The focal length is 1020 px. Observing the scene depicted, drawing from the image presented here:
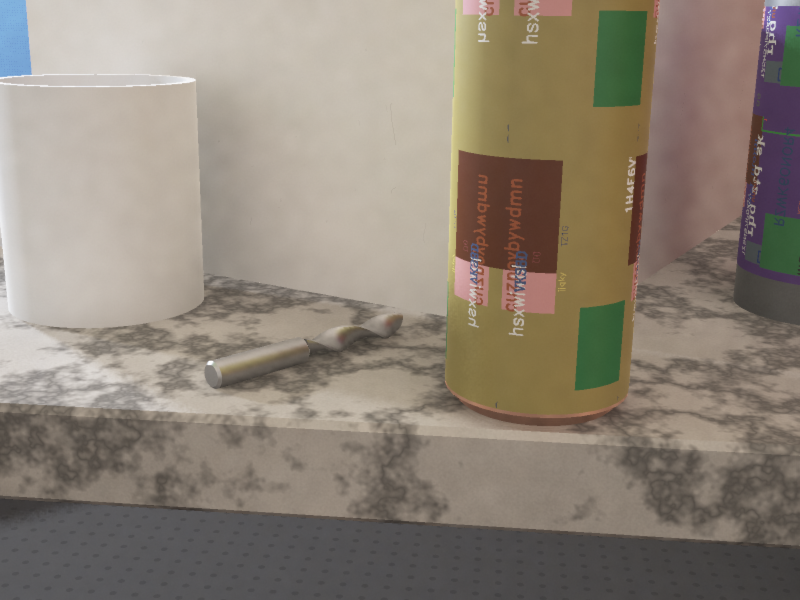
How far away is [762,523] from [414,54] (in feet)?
0.634

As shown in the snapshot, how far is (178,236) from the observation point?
0.367m

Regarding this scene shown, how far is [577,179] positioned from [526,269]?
2.6 cm

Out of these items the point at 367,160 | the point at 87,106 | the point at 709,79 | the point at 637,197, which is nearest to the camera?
the point at 637,197

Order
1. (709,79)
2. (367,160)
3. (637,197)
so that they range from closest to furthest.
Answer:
(637,197) < (367,160) < (709,79)

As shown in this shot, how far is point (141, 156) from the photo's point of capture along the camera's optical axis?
348mm

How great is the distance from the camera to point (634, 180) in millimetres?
265

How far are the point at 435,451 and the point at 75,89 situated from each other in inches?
6.70

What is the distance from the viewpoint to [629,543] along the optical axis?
1873 mm

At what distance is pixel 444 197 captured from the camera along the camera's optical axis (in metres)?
0.366

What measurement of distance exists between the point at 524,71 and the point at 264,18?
0.554 feet

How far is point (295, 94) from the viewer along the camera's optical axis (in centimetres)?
38.9

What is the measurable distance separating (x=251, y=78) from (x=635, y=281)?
0.622 ft

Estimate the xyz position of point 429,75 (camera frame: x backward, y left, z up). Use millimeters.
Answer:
(-358, -10, 79)

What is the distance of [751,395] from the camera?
0.993 feet

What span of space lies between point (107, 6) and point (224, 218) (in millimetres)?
103

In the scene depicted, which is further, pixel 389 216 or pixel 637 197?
pixel 389 216

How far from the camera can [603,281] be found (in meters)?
0.266

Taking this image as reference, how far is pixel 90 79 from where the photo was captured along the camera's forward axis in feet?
1.311

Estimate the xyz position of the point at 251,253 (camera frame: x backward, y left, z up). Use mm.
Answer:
(-418, 61, 19)

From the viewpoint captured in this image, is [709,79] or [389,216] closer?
[389,216]

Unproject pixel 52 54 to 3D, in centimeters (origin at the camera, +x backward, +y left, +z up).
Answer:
(-45.1, 15.4, 10.9)

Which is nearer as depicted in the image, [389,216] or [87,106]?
[87,106]
